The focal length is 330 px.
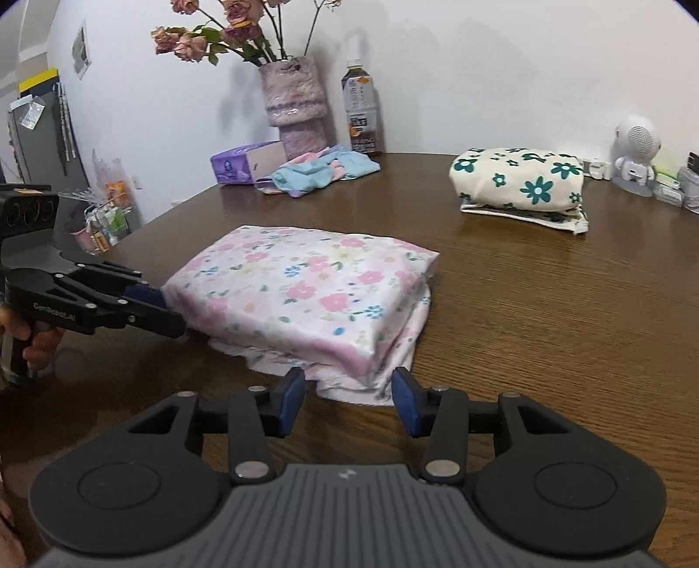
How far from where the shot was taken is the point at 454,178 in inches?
12.71

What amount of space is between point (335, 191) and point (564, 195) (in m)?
0.318

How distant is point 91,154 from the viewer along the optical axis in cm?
161.9

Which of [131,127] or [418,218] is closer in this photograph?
[418,218]

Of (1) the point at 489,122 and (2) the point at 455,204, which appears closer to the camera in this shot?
(2) the point at 455,204

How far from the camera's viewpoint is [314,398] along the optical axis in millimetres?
180

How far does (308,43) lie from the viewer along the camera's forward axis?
0.586 metres

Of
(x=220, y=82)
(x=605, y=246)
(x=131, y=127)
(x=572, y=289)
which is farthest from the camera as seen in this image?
(x=131, y=127)

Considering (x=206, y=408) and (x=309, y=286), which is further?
(x=309, y=286)

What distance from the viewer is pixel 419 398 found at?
0.098m

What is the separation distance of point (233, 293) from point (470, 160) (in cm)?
28.4

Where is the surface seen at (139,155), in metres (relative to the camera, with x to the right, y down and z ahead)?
(-1.025, -0.684, 1.253)

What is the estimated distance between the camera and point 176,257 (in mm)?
379

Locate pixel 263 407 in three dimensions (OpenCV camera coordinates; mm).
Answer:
(-26, 34, 93)

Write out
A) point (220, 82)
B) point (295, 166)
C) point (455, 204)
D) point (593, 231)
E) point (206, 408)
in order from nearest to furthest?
point (206, 408) → point (593, 231) → point (455, 204) → point (295, 166) → point (220, 82)

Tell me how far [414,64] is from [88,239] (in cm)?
218.6

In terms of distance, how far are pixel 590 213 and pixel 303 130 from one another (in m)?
0.569

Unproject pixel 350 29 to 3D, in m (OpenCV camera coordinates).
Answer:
(0.003, -0.566, 0.524)

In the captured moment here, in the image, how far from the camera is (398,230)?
0.336m

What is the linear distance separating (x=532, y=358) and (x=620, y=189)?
0.445 metres

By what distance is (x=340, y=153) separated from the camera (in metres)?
0.558

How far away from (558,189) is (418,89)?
0.421 metres

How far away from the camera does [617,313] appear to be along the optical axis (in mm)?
184
